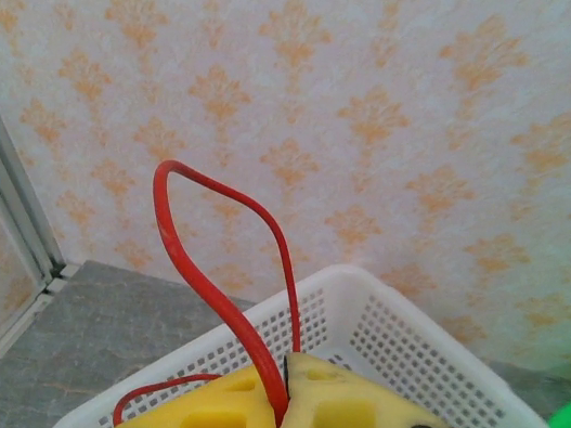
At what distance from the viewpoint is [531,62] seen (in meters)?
0.309

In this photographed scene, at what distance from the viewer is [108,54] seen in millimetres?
400

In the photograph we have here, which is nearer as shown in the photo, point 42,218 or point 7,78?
point 7,78

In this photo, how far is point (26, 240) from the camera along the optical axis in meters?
0.576

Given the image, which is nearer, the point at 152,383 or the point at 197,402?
the point at 197,402

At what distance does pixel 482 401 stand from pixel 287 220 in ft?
0.834

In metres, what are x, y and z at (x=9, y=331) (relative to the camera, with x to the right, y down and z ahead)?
(-0.373, 0.158, 0.565)

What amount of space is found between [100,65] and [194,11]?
0.395ft

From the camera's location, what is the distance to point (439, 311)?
0.488 meters

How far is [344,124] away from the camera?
38.0 centimetres

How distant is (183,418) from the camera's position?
0.218 feet

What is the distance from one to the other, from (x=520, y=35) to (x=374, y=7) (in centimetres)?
10.4

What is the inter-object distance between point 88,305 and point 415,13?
50.5 centimetres

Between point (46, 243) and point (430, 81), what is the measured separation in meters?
0.543

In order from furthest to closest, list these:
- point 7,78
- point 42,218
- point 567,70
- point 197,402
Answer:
point 42,218
point 7,78
point 567,70
point 197,402

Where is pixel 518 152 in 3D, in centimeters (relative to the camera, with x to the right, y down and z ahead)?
(19.2, -5.1, 35.2)

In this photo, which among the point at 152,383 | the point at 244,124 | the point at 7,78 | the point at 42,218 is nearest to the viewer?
the point at 152,383

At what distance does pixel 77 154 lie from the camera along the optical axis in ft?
1.619

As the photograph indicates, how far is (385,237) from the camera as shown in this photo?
44.6 cm

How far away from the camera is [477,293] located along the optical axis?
45.7 centimetres

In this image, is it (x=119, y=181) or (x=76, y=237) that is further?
(x=76, y=237)

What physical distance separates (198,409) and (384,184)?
359mm

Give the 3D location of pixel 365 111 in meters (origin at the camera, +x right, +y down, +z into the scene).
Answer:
(0.069, -0.088, 0.367)
